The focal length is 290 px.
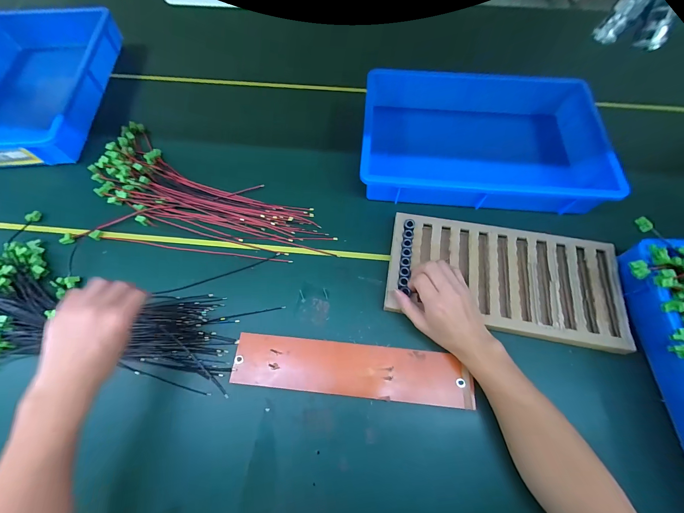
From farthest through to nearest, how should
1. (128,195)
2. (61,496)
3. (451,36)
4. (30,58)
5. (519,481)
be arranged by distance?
(451,36) → (30,58) → (128,195) → (519,481) → (61,496)

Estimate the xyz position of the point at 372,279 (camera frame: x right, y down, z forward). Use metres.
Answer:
(0.051, 0.038, 0.487)

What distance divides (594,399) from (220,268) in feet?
1.975

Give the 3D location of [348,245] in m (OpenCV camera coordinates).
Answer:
(0.012, -0.020, 0.517)

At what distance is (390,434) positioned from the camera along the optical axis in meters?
0.400

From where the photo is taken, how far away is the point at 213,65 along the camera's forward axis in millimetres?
689

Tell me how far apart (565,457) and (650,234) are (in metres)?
0.326

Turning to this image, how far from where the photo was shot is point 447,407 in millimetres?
407

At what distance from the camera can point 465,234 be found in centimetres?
49.8

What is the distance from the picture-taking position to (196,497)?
14.41 inches

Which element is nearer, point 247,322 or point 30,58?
point 247,322

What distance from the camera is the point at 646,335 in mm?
410

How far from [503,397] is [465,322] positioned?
0.098 m

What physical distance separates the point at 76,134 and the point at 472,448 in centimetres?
89.5

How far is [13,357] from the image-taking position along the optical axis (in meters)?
0.446

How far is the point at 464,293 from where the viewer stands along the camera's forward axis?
40.4cm

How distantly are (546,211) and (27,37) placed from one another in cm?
126.3

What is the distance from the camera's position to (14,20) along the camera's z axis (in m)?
0.712

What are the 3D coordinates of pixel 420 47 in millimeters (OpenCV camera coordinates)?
(322, -854, 1204)

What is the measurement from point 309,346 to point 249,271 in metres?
0.166

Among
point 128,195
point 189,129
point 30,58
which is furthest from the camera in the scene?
point 30,58

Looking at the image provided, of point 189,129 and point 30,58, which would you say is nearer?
point 189,129

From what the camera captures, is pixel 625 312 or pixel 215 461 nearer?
pixel 215 461
